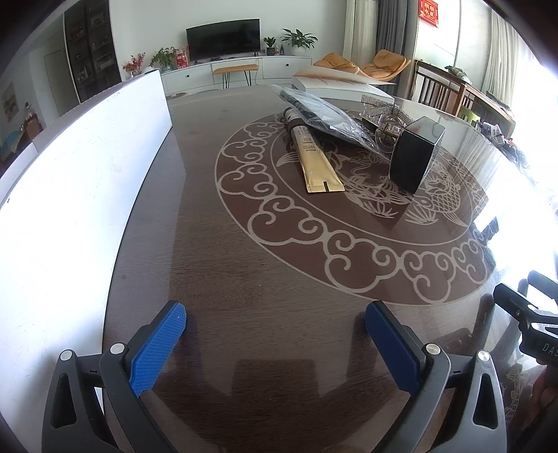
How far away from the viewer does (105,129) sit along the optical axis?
0.111 m

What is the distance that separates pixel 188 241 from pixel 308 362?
109mm

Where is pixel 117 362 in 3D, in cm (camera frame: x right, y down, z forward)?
(-5.7, 4.4, 5.3)

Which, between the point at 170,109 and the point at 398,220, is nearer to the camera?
the point at 398,220

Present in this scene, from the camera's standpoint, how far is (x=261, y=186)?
0.174m

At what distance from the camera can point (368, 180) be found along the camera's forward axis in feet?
0.595

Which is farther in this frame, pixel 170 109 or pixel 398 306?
pixel 170 109

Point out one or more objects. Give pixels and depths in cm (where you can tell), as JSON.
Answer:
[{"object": "gold packet", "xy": [316, 162], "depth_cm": 17.9}, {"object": "black box", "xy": [415, 158], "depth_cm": 14.8}, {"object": "white board", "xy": [70, 181]}, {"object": "flat white box", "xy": [335, 85], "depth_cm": 33.8}]

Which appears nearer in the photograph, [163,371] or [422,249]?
[163,371]

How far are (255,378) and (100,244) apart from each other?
13.1 centimetres

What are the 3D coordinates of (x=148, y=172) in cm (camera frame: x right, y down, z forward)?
(-13.7, -7.6, 19.8)

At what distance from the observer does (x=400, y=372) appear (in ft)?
0.205

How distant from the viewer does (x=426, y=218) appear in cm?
15.5

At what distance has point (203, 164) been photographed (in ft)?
0.648

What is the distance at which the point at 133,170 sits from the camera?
0.534ft

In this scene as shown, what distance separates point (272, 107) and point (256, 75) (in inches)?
95.80

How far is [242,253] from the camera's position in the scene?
0.447ft

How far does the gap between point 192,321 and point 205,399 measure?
45 mm
